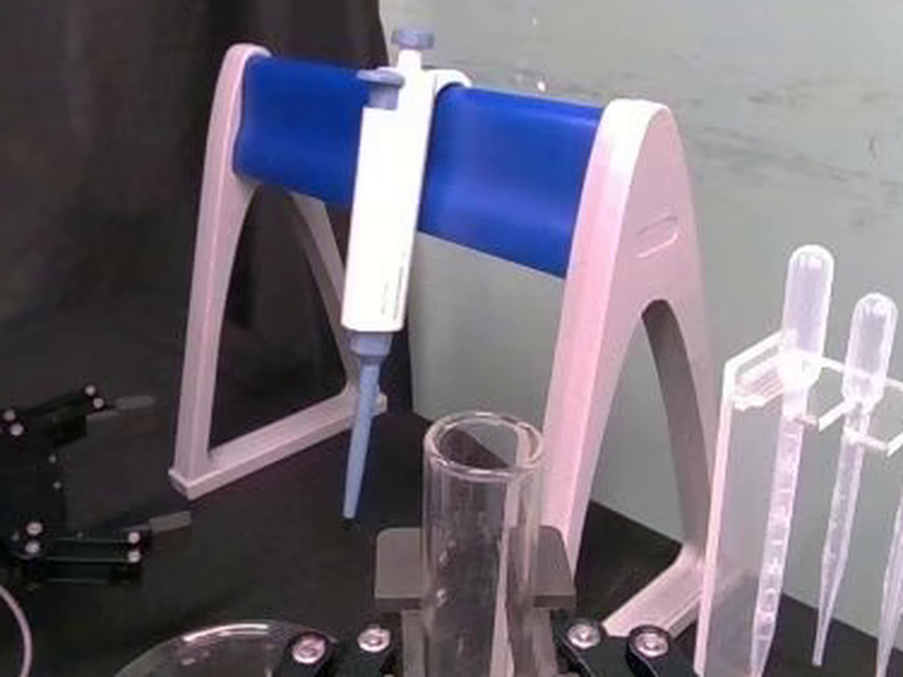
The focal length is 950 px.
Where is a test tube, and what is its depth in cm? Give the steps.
Pixel: (481, 454)
Edges: (427, 581), (532, 586)
Span in the image = √((532 - 427)² + (586 - 581)²) = 105 px
True span ≈ 1.6 cm
Distance from the camera = focal length × true span / span in the image = 950 × 1.6 / 105 = 14.5 cm
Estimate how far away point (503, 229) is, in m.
0.41
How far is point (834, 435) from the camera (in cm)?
76.7
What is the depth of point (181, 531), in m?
0.43
